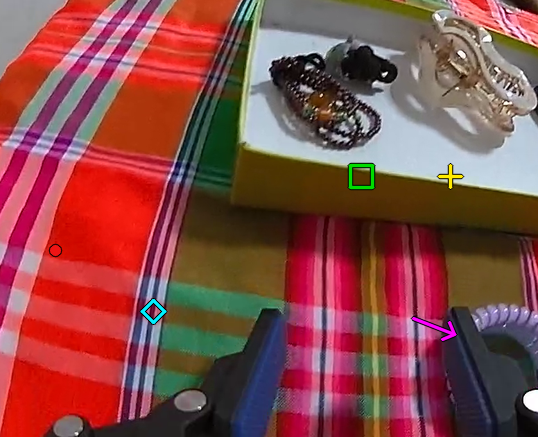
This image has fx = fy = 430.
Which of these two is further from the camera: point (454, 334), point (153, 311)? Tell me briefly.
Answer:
Point (153, 311), it's more distant.
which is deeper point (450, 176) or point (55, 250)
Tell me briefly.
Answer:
Point (450, 176), it's more distant.
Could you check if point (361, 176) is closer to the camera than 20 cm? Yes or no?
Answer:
Yes.
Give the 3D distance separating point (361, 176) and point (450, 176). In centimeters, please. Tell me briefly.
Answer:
Roughly 7.3 cm in a straight line.
